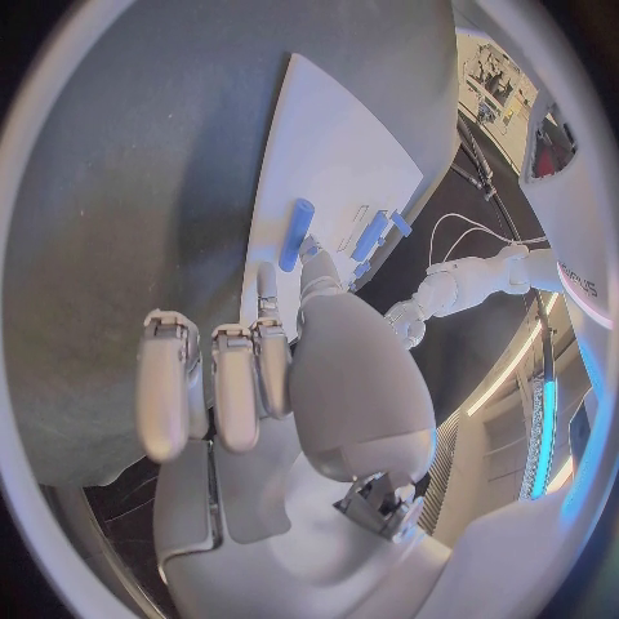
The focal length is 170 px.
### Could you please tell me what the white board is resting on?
the grey surface

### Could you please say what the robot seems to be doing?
handling blue pieces

### So is point (270, 237) further from the camera than 0.19 meters, would you say?
no

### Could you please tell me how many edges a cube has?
12 edges

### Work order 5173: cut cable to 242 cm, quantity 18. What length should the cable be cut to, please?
242 cm

### Could you check which is nearer to the camera, point (409, 195) or the peg at (298, 232)? Use a full sentence.
Between point (409, 195) and the peg at (298, 232), the lens is nearest to the peg at (298, 232).

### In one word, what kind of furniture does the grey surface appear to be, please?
table

